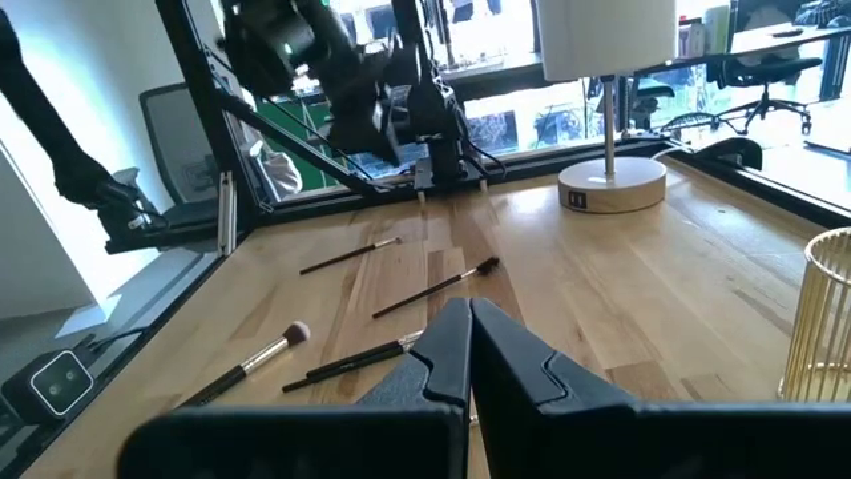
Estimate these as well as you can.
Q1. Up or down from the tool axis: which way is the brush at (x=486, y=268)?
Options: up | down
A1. down

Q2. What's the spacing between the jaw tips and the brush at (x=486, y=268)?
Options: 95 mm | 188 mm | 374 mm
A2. 374 mm

